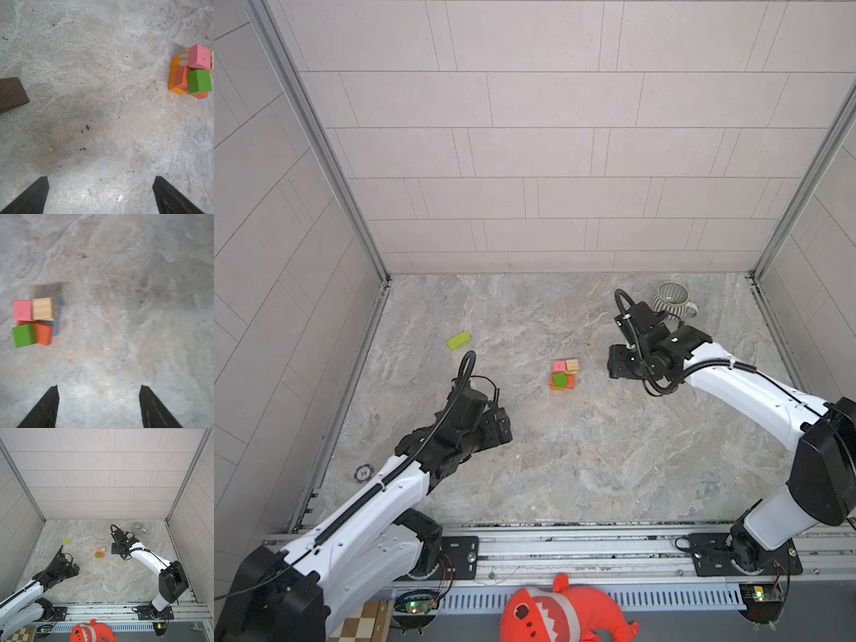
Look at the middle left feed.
Q1. What is the lateral distance, with direction, from the gripper tips to the tan block @ (44, 308)? Give it in cm.
A1. 8 cm to the left

Q2. Forward gap along the approach axis between gripper tips and the tan block @ (44, 308)? Give it in cm.
A2. 12 cm

